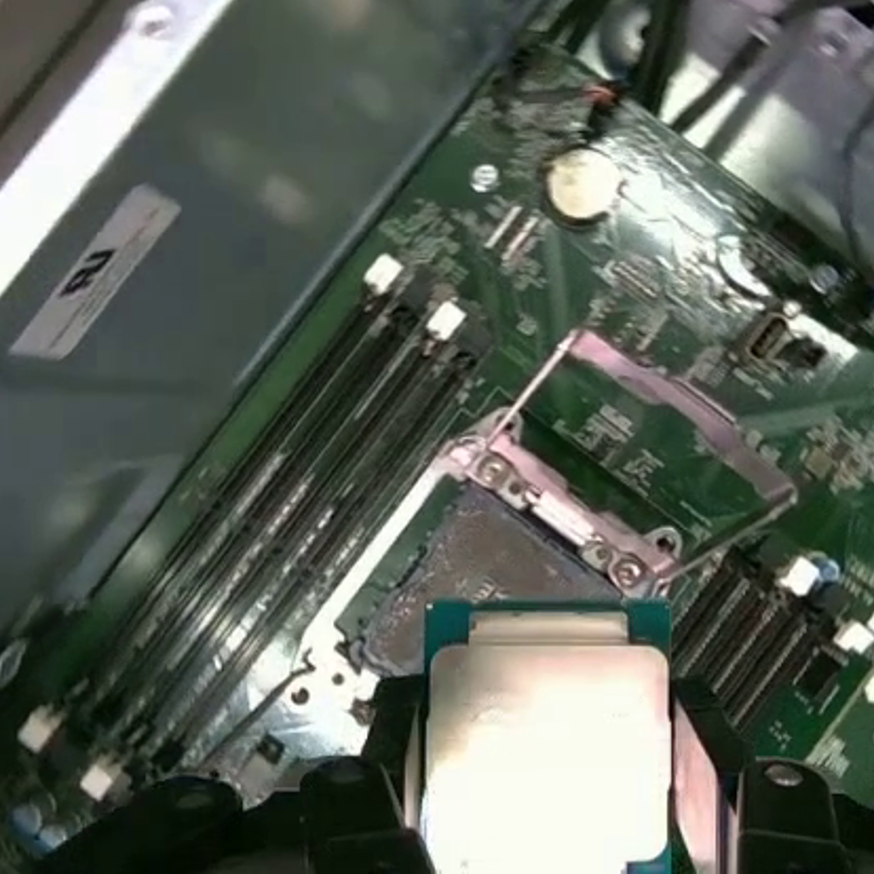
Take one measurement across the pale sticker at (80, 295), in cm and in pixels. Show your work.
Actual size: about 3.1 cm
Edges: (33, 358), (159, 194)
Size in the image = sqrt((159 - 33)^2 + (358 - 194)^2) = 207 px
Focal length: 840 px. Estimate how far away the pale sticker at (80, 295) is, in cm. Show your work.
Depth = focal length * actual size / size in the image = 840 * 3.1 / 207 = 12.6 cm
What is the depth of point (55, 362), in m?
0.13
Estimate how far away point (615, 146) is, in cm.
24.0
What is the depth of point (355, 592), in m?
0.23
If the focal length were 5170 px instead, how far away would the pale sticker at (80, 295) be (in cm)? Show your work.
Depth = focal length * actual size / size in the image = 5170 * 3.1 / 207 = 77.4 cm
